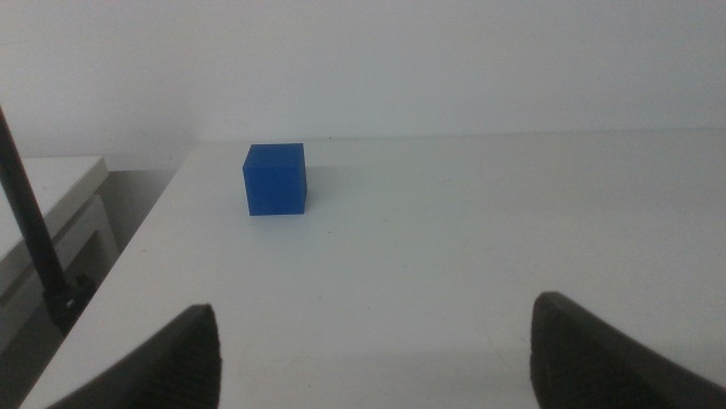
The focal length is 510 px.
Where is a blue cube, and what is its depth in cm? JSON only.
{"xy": [276, 178], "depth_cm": 47.1}
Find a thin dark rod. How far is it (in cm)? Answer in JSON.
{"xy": [33, 245], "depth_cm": 45.0}
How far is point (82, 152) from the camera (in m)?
0.670
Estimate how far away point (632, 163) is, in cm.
56.5
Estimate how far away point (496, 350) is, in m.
0.335
